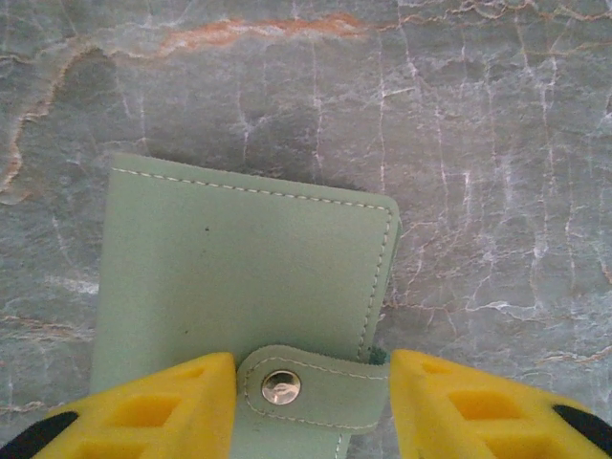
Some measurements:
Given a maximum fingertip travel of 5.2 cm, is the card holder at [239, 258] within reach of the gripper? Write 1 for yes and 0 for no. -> 1
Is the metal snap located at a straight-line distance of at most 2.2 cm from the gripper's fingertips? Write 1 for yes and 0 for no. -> 1
